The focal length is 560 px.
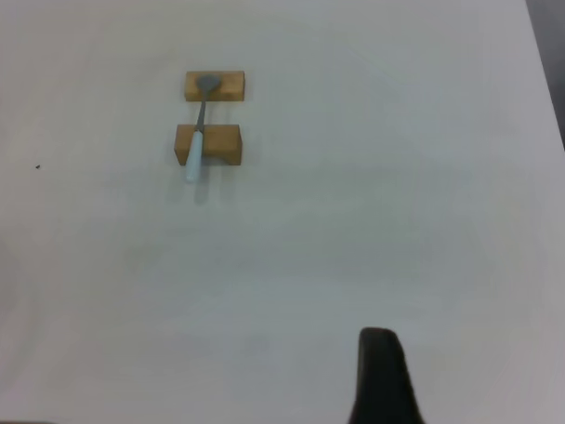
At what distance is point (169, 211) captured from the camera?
53.1 centimetres

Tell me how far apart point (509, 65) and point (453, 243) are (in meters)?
0.218

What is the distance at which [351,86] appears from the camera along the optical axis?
591mm

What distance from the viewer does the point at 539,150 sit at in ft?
1.786

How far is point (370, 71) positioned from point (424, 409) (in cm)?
34.1

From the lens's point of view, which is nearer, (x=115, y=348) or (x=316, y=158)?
(x=115, y=348)

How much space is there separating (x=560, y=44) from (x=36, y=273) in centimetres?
75.2

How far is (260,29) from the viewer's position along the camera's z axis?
63.4 centimetres

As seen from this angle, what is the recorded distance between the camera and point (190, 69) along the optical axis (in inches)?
24.09

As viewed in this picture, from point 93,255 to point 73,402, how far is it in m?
0.127

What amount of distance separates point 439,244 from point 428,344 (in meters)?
0.091

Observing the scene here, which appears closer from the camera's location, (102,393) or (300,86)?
(102,393)

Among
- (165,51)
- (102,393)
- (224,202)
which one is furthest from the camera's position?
(165,51)

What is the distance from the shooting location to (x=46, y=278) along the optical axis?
504 millimetres

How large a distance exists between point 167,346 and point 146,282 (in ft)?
0.204

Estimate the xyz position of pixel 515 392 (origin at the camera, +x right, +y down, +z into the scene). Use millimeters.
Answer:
(180, 140, 443)

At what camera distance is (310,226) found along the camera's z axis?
0.517m

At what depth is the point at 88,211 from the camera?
0.534 metres

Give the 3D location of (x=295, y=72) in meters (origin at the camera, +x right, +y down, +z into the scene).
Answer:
(0.013, -0.149, 0.604)

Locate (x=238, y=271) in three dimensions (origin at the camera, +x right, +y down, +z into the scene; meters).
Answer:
(-0.039, 0.052, 0.499)

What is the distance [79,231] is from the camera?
525 mm

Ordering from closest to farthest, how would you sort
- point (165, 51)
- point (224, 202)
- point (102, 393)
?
point (102, 393) → point (224, 202) → point (165, 51)

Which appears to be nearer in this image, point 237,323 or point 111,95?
point 237,323
